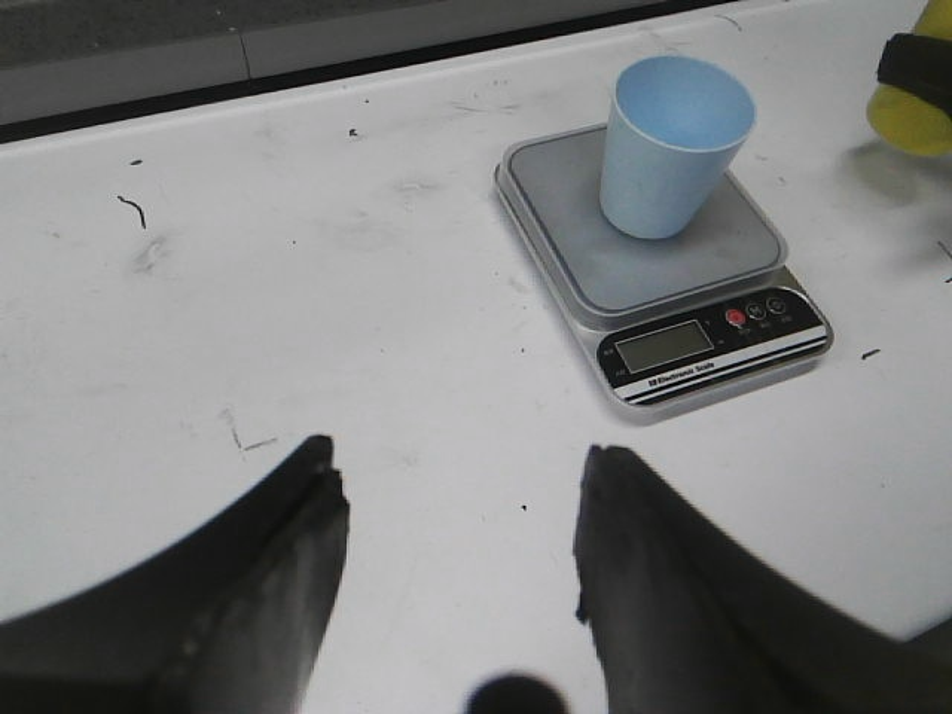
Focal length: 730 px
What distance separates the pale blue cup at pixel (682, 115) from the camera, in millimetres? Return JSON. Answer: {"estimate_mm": 423}
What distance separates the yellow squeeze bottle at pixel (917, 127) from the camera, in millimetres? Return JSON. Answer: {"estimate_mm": 475}
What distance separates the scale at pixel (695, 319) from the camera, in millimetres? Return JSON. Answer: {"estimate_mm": 428}
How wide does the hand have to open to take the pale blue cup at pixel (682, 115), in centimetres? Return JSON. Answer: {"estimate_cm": 7}
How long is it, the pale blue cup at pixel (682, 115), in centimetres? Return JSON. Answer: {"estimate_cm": 10}
